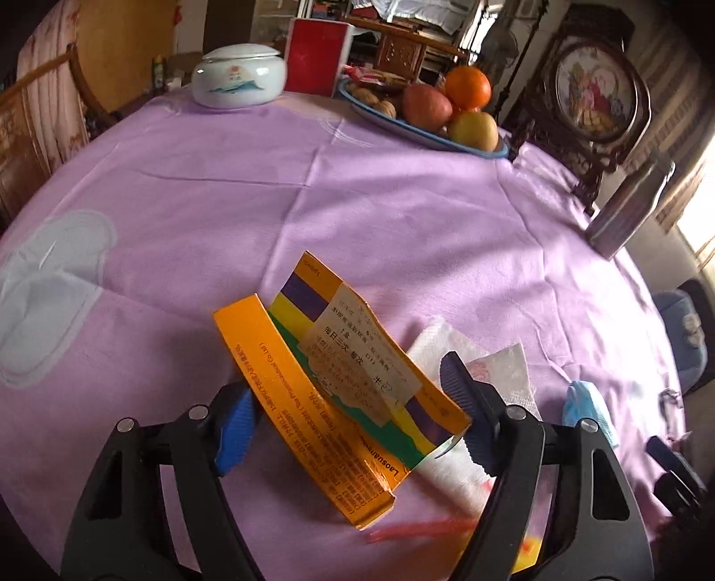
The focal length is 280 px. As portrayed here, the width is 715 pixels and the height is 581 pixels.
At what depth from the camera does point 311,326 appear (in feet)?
0.365

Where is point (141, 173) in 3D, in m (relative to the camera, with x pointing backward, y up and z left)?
(-0.175, 0.102, 0.195)

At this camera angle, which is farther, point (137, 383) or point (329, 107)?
point (329, 107)

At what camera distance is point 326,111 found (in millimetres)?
313

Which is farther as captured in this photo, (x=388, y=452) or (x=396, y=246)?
(x=396, y=246)

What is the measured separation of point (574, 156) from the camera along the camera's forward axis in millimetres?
355

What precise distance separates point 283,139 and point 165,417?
0.256m

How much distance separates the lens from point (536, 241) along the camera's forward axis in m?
0.245

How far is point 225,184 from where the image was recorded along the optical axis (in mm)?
182

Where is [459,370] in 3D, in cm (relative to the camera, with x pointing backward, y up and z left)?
(-10.1, -3.4, -4.1)

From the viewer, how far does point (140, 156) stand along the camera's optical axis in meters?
0.191

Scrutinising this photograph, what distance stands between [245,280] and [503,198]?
0.291m

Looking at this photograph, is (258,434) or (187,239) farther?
(187,239)

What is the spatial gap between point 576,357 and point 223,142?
0.377 metres

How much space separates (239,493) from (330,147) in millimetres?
278

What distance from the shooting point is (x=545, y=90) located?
0.302 meters

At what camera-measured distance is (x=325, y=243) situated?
0.552 ft

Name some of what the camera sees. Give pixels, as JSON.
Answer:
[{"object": "orange box", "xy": [326, 398]}]
